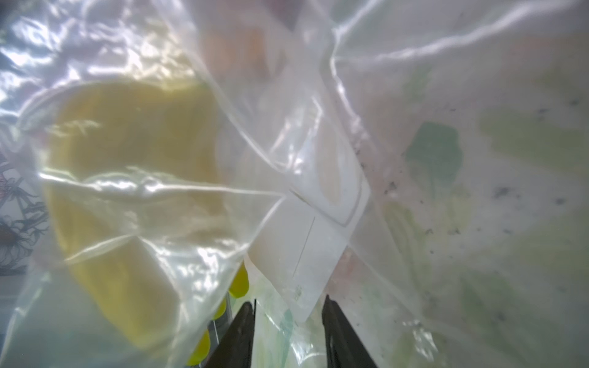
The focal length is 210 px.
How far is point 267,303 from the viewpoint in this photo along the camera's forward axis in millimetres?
220

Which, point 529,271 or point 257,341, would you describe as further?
point 257,341

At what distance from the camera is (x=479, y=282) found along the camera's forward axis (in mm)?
89

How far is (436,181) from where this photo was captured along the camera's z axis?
0.116 metres

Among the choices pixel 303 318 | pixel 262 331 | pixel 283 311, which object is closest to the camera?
pixel 303 318

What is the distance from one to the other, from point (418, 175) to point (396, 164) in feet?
0.060

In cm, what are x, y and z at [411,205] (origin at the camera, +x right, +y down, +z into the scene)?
(7.3, 0.7, 12.4)

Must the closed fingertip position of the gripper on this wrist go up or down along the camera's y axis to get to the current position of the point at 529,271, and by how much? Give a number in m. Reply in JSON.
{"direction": "up", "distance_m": 0.023}

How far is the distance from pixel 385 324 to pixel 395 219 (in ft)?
0.187

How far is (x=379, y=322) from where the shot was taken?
11.9 cm

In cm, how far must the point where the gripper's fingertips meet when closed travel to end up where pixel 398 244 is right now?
7.4

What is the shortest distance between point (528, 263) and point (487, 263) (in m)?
0.012

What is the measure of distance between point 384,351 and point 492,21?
0.183 metres

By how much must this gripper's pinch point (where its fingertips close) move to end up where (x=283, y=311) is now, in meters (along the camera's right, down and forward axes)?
(-0.005, 0.053, 0.098)

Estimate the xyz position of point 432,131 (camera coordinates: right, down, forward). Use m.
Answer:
(0.089, -0.035, 0.127)

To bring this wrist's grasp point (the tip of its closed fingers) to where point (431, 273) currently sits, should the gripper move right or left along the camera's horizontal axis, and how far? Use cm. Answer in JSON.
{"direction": "right", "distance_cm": 7.2}

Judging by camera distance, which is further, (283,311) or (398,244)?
(283,311)

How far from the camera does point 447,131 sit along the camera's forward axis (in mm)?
120

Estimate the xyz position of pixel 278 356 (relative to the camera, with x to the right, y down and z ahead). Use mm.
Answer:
(-10, 135, 182)

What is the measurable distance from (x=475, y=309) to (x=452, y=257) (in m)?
0.021

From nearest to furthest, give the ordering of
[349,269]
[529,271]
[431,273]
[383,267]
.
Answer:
[529,271]
[431,273]
[383,267]
[349,269]

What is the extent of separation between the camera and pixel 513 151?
0.305 ft

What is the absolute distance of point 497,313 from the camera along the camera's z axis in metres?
0.082

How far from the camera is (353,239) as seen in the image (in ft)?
0.500

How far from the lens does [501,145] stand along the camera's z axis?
9.7cm

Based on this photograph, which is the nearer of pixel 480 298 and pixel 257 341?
pixel 480 298

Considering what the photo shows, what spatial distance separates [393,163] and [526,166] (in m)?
0.063
